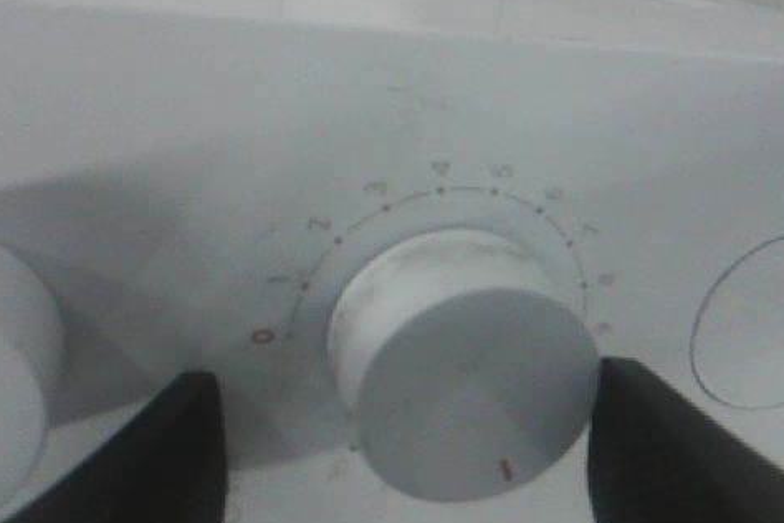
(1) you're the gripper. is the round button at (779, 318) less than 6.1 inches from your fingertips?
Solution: Yes
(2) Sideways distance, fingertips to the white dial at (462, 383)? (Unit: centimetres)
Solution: right: 1
